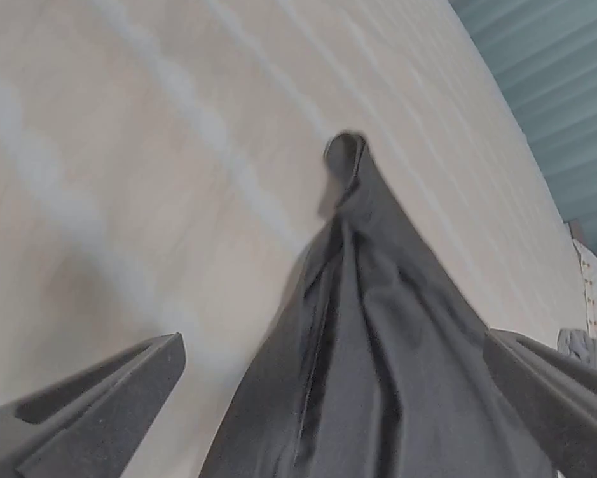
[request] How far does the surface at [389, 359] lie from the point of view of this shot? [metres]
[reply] 0.196 metres
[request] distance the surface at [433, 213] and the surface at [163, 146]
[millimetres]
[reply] 251 millimetres
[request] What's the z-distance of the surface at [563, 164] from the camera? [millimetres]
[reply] 1243 millimetres
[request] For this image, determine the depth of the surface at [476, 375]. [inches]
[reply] 10.5 inches
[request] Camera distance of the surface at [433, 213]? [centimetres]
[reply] 30.2 centimetres
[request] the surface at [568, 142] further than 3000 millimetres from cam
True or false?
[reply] false
